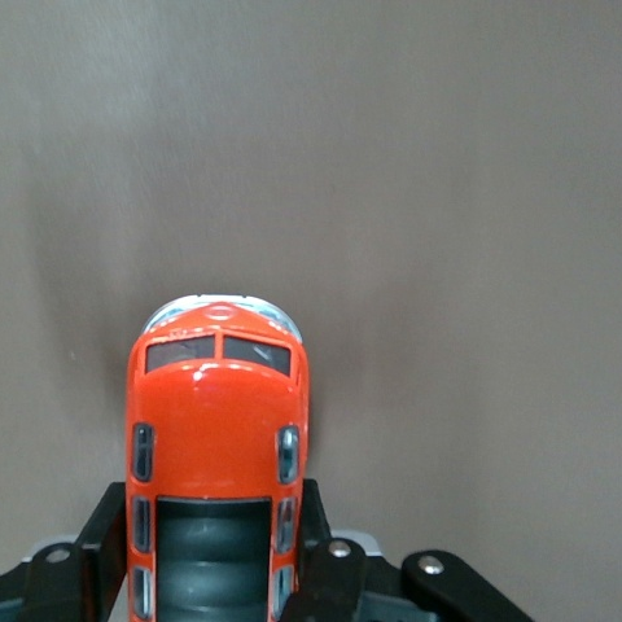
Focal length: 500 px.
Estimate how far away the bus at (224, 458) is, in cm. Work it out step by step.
True span ≈ 4.4 cm
Edge pixels: (127, 458), (305, 458)
Apparent span = 305 − 127 = 178 px
Distance = focal length × true span ÷ apparent span = 500 × 4.4 ÷ 178 = 12.4 cm
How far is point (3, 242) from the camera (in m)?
0.17
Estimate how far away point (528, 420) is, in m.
0.18
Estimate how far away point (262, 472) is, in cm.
12.1
